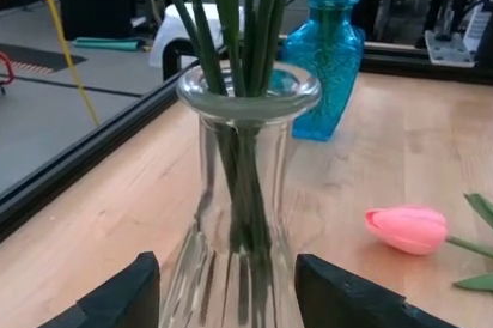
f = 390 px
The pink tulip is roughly 29 millimeters across.
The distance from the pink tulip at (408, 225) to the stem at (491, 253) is 60 millimeters.
